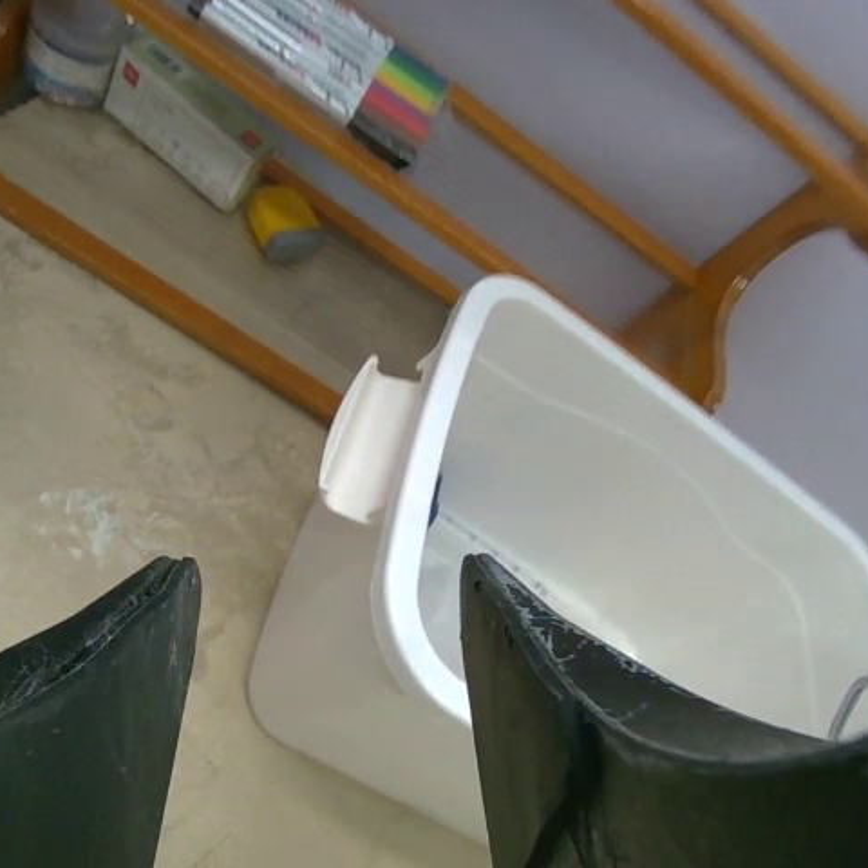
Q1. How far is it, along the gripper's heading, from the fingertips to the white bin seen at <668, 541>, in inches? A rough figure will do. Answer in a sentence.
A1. Ignoring sideways offset, the white bin seen at <668, 541> is ahead of the fingertips along the approach axis by 8in.

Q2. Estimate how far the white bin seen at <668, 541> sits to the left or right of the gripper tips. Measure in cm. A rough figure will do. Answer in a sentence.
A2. Measured sideways from the fingers, the position of the white bin seen at <668, 541> is 20cm to the right.

